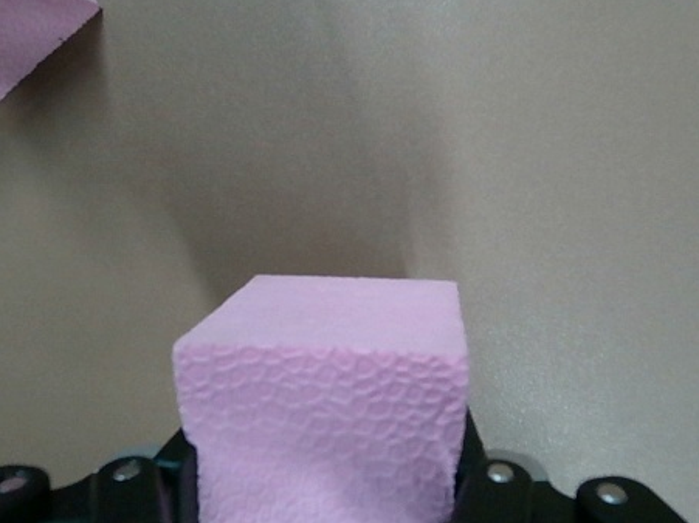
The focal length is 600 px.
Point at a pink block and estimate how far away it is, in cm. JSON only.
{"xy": [324, 382], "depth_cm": 11.5}
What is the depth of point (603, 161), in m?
0.205
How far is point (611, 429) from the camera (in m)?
0.216
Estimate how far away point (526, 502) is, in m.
0.107
